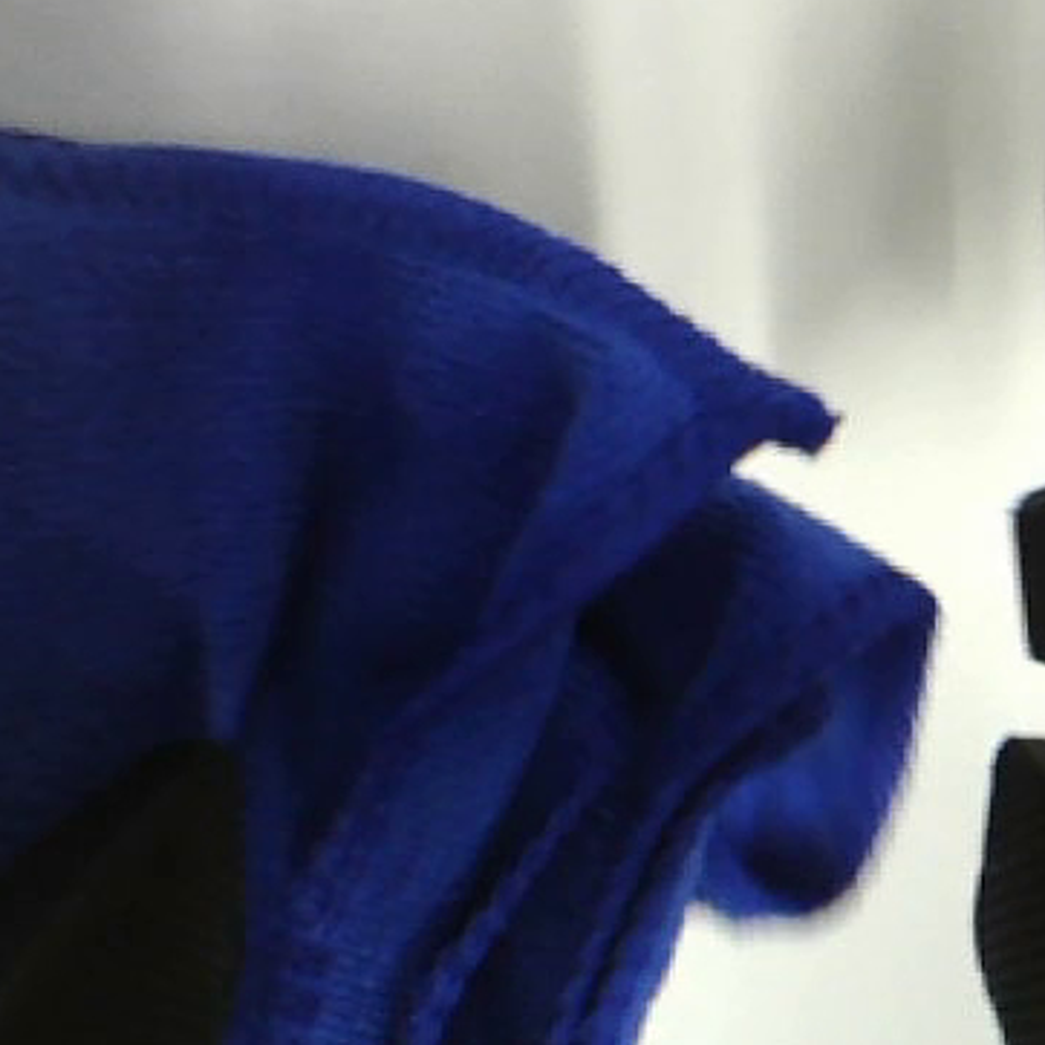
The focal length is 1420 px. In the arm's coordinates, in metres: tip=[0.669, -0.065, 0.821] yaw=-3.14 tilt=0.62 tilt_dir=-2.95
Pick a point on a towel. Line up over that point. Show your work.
Towel: at (128, 564)
Where the gripper would land: (265, 595)
Offset right in the image ≈ -0.030 m
Offset up in the image ≈ 0.022 m
Image right, in the arm's axes = (cos(yaw), sin(yaw)) = (cos(-3.14), sin(-3.14)) = (-1.000, -0.002)
Image up, in the arm's axes = (-sin(yaw), cos(yaw)) = (0.002, -1.000)
Move = offset right * image right + offset up * image up = -0.030 * (-1.000, -0.002) + 0.022 * (0.002, -1.000) = (0.030, -0.022) m
Target = tip + move = (0.669, -0.065) + (0.030, -0.022) = (0.699, -0.087) m
Distance to move = sqrt(0.030^2 + (-0.022)^2) = 0.037 m
Lined up to begin with (within 0.02 m)? 0.037 >= 0.02, so no
